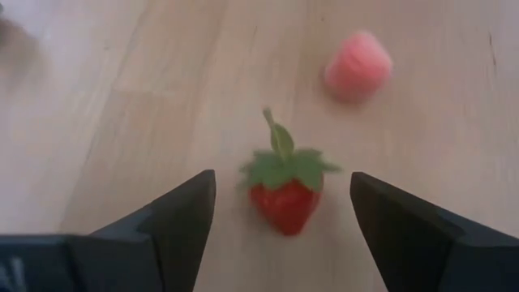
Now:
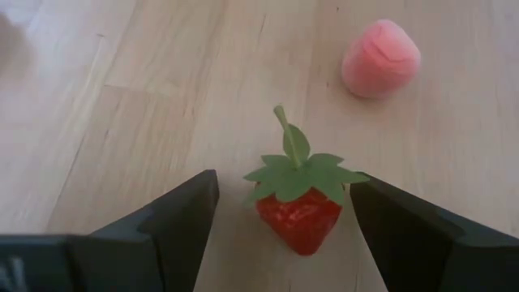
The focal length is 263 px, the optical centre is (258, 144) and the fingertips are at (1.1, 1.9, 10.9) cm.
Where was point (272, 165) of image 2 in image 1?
[261, 158]
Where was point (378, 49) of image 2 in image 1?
[354, 58]
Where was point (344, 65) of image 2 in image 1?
[326, 71]
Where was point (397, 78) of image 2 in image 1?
[372, 83]
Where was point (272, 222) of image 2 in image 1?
[261, 207]
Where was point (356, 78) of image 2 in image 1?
[337, 83]
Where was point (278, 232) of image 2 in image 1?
[265, 216]
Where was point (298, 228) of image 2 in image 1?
[284, 211]
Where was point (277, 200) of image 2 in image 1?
[264, 188]
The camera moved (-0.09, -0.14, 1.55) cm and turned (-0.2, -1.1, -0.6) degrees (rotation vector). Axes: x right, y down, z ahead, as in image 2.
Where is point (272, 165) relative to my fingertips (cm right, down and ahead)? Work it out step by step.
Same point in image 1: (261, 158)
Lens distortion: small
With the camera's turn undone = (261, 158) rotated by (0.2, 1.1, 0.6) degrees = (266, 157)
Shift in y = 157 − 165 = -8 px, too small to triangulate
Estimated depth ≈ 10.0 cm
Right of the camera = (x − centre x) × depth / focal length = (272 − 258) × 10.0 / 263 = 0.5 cm
Down from the camera = (y − centre y) × depth / focal length = (165 − 144) × 10.0 / 263 = 0.8 cm
Offset = (right, down, depth) − fingertips = (0.5, 0.8, 10.0) − (1.1, 1.9, 10.9) = (-0.6, -1.1, -0.9) cm
Would the fingertips close on that exact spot? maybe
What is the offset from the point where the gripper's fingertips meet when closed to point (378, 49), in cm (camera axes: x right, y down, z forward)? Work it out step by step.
Same point in image 1: (354, 58)
Lens distortion: small
With the camera's turn undone = (354, 58) rotated by (0.2, 1.1, 0.6) degrees = (361, 57)
Shift in x = 361 − 378 = -17 px
Pixels from centre = 361 − 258 = 103 px
Depth = (focal length × move right − pixels from centre × move ahead) / shift = (263 × (-0.09) − 103 × 1.55) / (-17) = (-23.67 − 159.65) / (-17) = -183.32 / (-17) = 10.8 cm
Right of the camera = (x − centre x) × depth / focal length = (378 − 258) × 10.8 / 263 = 4.9 cm
Down from the camera = (y − centre y) × depth / focal length = (49 − 144) × 10.8 / 263 = -3.9 cm
Offset = (right, down, depth) − fingertips = (4.9, -3.9, 10.8) − (1.1, 1.9, 10.9) = (3.8, -5.8, -0.1) cm
Would the fingertips close on that exact spot? no
